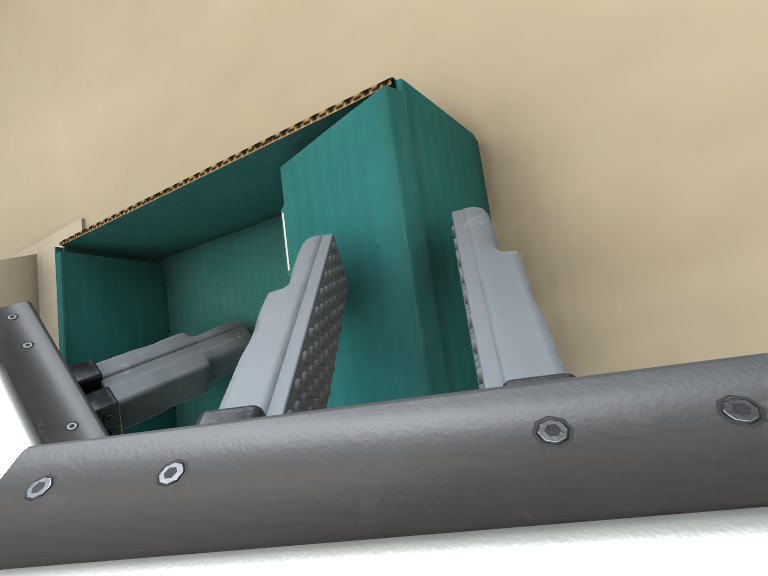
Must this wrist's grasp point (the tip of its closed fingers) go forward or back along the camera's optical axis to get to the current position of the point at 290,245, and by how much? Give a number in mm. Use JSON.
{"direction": "forward", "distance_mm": 35}

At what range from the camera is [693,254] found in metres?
0.164

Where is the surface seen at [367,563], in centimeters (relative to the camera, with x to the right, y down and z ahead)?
(-0.2, 2.8, 4.9)

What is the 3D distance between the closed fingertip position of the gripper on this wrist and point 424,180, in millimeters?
24

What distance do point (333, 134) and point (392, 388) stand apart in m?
0.089

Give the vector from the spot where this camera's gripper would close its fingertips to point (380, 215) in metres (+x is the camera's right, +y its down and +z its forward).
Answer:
(-0.005, -0.010, -0.002)

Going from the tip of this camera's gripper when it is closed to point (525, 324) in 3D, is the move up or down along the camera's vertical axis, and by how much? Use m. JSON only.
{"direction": "down", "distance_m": 0.019}

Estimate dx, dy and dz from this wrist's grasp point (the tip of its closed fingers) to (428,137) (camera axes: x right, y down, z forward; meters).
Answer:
(0.011, -0.039, 0.010)

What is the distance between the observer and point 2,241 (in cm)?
48.3

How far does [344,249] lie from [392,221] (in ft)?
0.079

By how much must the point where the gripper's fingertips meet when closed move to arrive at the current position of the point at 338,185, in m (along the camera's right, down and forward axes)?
(-0.020, -0.023, 0.013)

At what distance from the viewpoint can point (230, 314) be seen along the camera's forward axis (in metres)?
0.287

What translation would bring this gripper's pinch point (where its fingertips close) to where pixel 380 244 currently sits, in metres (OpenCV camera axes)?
(-0.005, -0.001, -0.002)

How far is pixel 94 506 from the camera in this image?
0.063 metres

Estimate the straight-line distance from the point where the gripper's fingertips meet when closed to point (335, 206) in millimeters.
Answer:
30

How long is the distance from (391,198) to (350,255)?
26 mm

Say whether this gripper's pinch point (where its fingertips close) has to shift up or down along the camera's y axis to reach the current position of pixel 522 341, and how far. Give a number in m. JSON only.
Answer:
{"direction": "down", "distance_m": 0.022}

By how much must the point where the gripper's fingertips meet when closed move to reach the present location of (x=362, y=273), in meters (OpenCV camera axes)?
(-0.011, 0.007, 0.004)

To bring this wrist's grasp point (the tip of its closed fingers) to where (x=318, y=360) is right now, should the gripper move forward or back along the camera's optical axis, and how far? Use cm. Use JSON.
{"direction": "back", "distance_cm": 4.0}

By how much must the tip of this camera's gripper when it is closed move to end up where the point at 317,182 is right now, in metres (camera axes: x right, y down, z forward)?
(-0.029, -0.026, 0.021)
